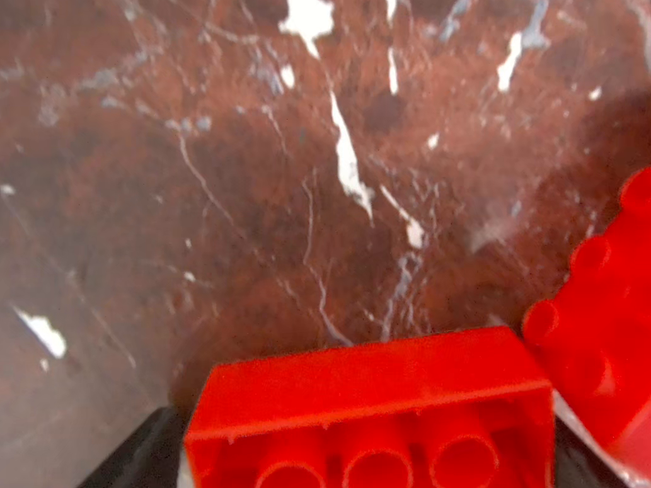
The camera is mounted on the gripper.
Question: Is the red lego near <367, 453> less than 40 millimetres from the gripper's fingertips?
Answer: yes

